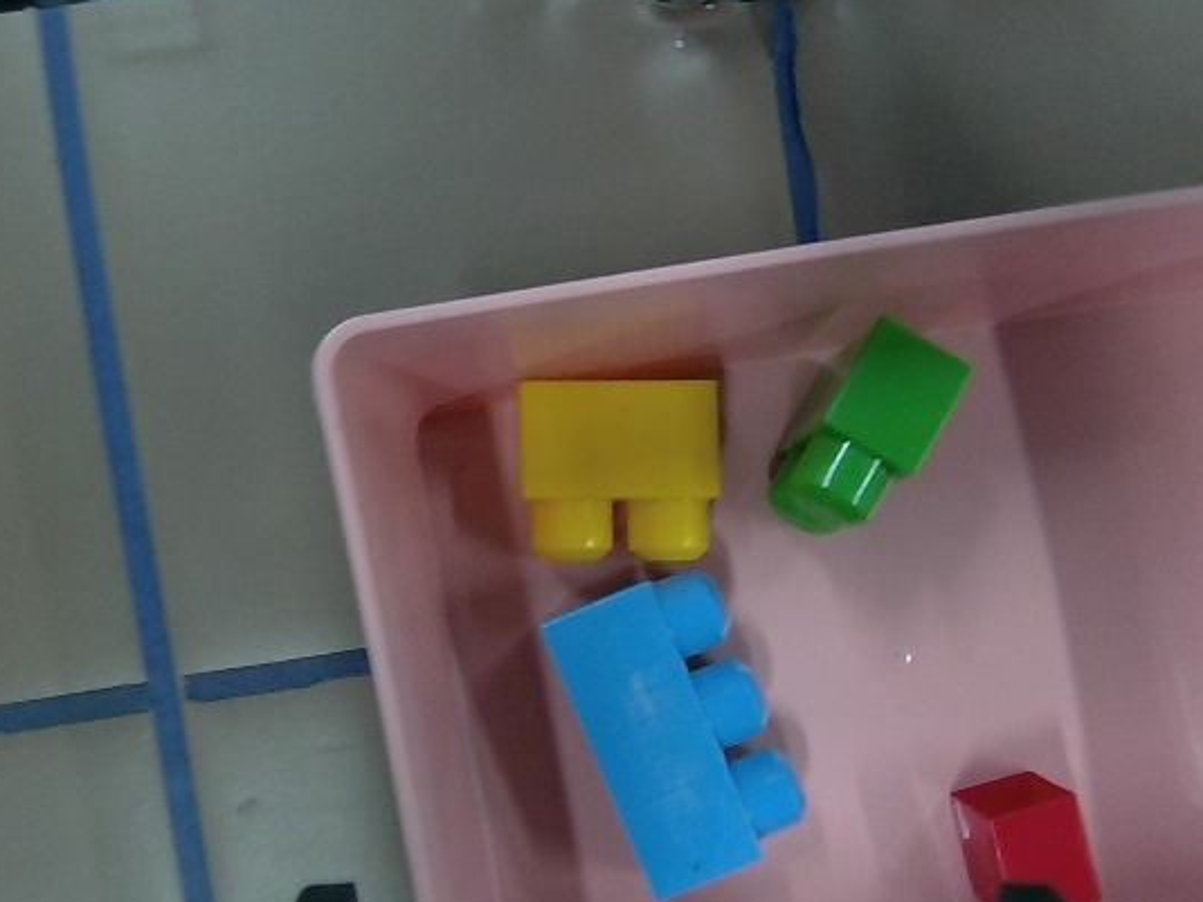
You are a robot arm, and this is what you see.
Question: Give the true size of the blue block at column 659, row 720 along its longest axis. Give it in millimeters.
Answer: 93 millimeters.

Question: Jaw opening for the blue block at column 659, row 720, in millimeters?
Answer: 56 millimeters.

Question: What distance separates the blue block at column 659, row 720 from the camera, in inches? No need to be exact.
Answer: 13 inches.

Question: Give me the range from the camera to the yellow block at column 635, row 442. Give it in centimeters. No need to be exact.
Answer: 33 centimeters.

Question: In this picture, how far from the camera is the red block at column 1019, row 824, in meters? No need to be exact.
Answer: 0.33 meters.

